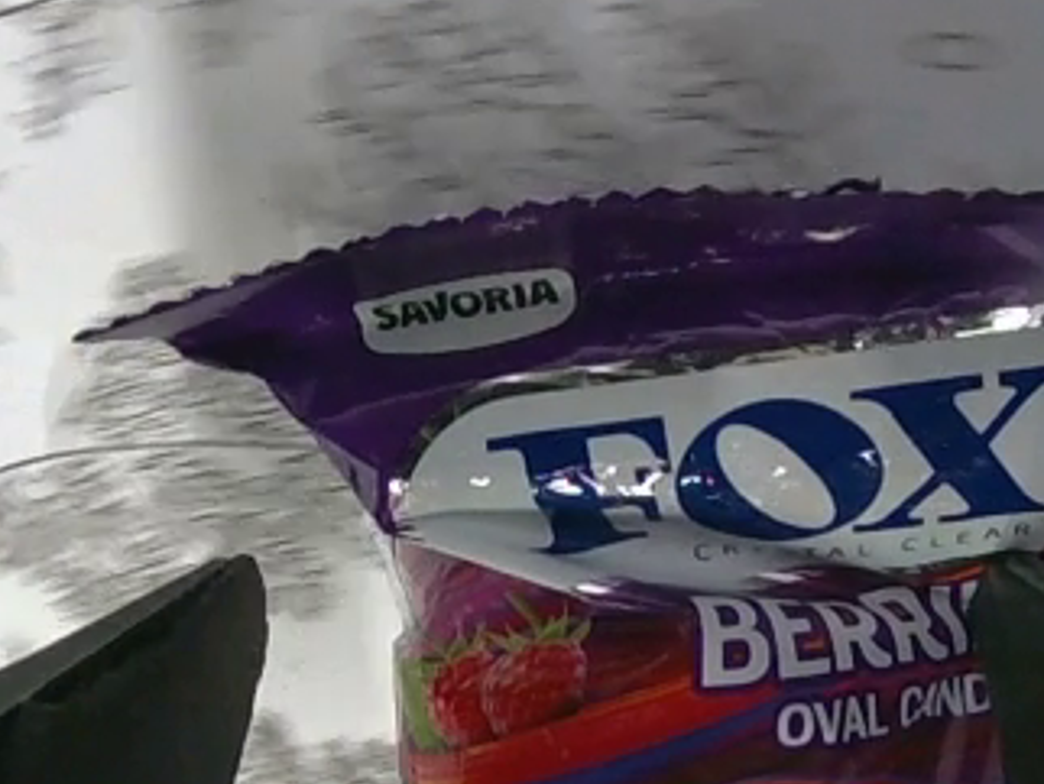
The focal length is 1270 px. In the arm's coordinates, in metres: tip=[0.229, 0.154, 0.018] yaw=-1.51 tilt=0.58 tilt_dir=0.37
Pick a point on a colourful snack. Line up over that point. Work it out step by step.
Colourful snack: pixel (698, 451)
Spot straight below the gripper: (621, 590)
Gap right in the image ≈ 0.010 m
Gap up in the image ≈ 0.023 m
Image right, in the arm's axes = (cos(yaw), sin(yaw)) = (cos(-1.51), sin(-1.51)) = (0.061, -0.998)
Image up, in the arm's axes = (-sin(yaw), cos(yaw)) = (0.998, 0.061)
Move = gap right · image right + gap up · image up = 0.010 · (0.061, -0.998) + 0.023 · (0.998, 0.061) = (0.024, -0.009) m
Goal = tip + move = (0.229, 0.154) + (0.024, -0.009) = (0.253, 0.145) m
Length of the move = √(0.024² + (-0.009)²) = 0.026 m
Lined up to begin with (within 0.02 m)? 0.026 ≥ 0.02, so no
